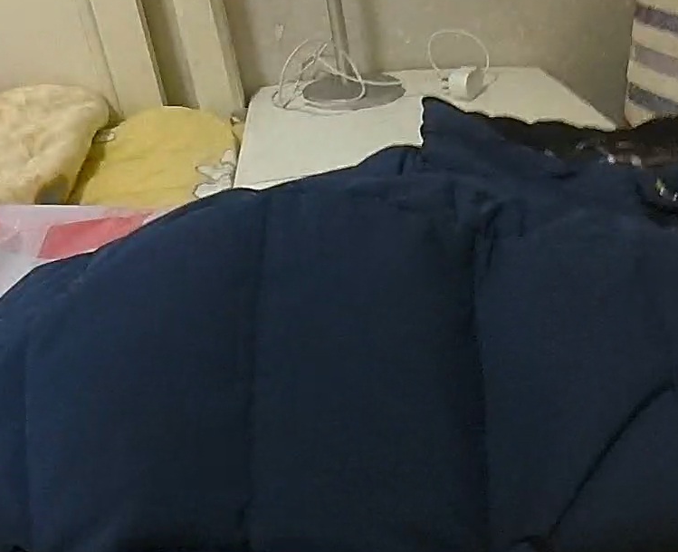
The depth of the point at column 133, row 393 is 9.1 cm.
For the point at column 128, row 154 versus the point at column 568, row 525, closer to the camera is the point at column 568, row 525.
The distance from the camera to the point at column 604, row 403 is 9.9 cm.
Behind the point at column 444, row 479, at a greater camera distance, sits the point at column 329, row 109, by 66.6 cm.
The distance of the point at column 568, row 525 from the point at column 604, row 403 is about 2.5 cm.
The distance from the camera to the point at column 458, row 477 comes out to 9.3 cm.
